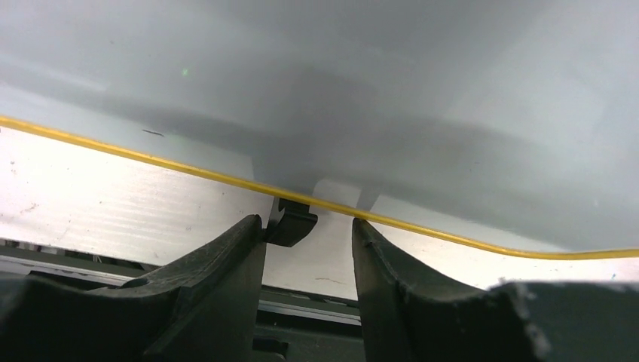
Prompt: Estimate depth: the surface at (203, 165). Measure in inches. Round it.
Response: about 6 inches

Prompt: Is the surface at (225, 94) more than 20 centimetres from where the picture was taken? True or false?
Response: false

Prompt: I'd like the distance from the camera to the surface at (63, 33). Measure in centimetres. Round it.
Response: about 12 centimetres

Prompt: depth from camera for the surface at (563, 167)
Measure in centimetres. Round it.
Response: about 17 centimetres

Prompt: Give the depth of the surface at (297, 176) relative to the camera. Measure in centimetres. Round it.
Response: about 15 centimetres

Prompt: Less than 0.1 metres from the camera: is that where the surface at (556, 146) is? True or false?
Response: false

